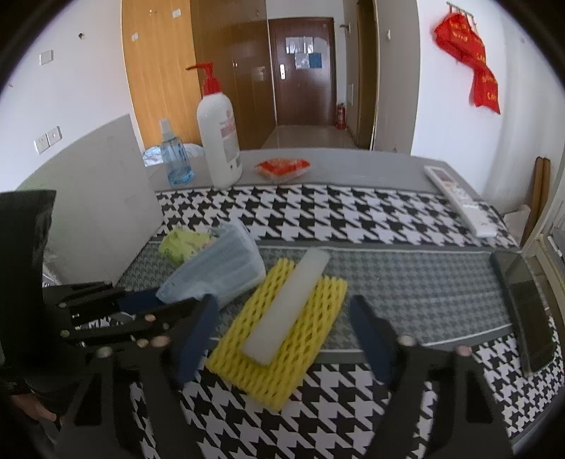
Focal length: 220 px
1. Pick the farther one: the small spray bottle at [175, 159] or the strip at [290, 304].
the small spray bottle
2. Which is at less depth: the remote at [459, 198] or the mask at [219, 272]?
the mask
3. So how far away from us is the pump bottle at [219, 141] in this picture in metres?
0.270 m
4. What's the depth of the red packet at [283, 166] in this frame in metres?
0.310 m
